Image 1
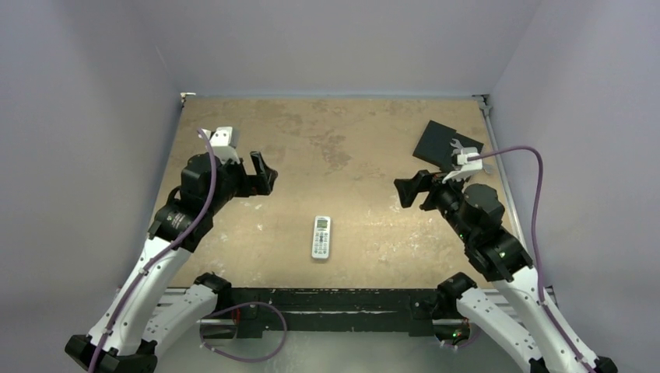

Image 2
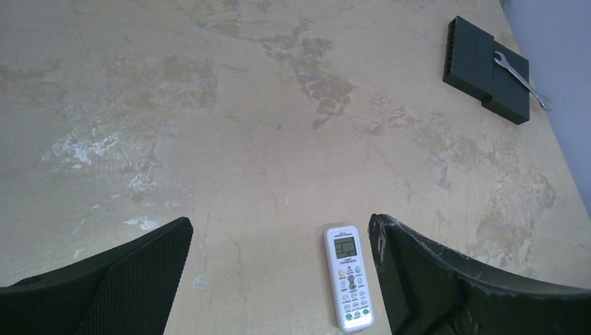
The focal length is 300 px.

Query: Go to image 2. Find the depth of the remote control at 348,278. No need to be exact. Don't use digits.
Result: Fifteen inches.
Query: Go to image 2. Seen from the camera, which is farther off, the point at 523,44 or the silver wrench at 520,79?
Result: The point at 523,44.
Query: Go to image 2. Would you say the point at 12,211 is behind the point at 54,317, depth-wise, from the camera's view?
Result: Yep.
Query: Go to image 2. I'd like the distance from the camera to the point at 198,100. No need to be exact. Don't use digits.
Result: Sixteen inches.
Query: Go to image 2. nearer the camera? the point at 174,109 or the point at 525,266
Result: The point at 174,109.
